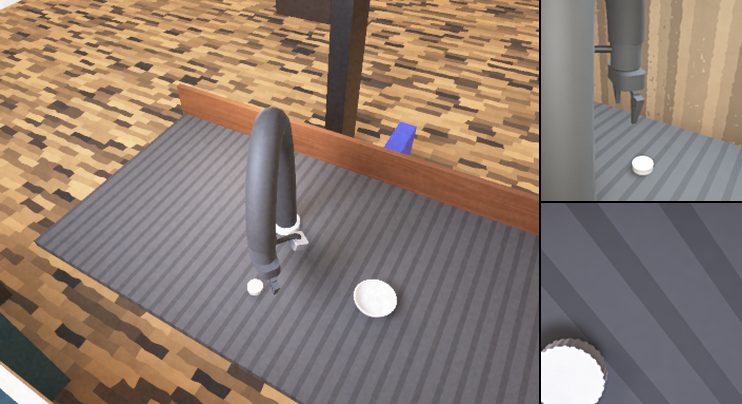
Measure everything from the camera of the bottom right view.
The z-distance from the camera to the cap at pixel (568,375) is 9 inches.
Pixel (658,403) is at a depth of 10 inches.
From the look of it, pixel (632,275) is 9 inches from the camera.
The distance of pixel (653,350) from the cap at pixel (568,375) is about 2 inches.
Pixel (653,350) is at a depth of 9 inches.
